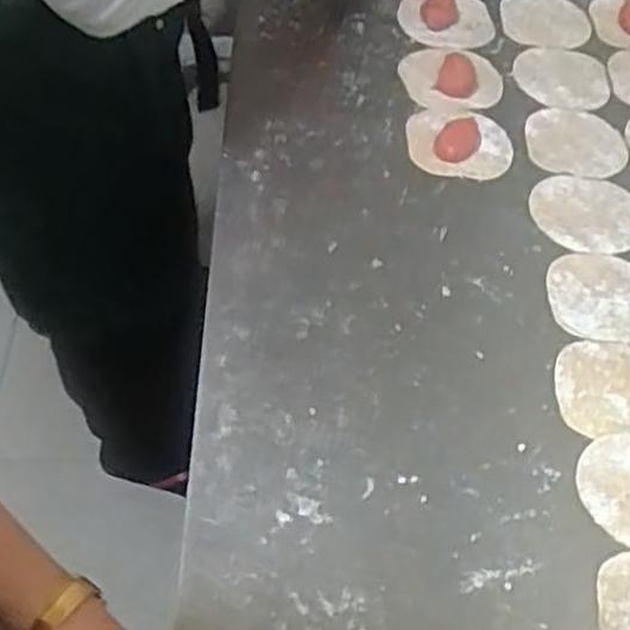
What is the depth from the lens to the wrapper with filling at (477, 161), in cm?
71.6
